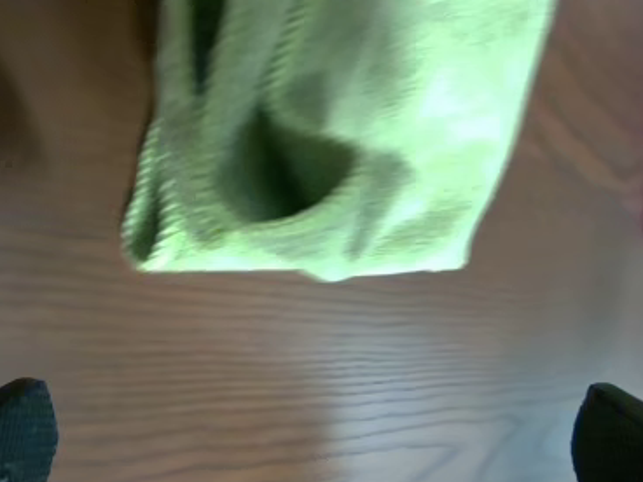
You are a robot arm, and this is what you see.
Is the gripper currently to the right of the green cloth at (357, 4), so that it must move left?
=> no
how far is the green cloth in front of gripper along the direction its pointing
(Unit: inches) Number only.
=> 2.9
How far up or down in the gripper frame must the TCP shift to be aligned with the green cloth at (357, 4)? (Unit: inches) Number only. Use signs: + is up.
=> 2.2
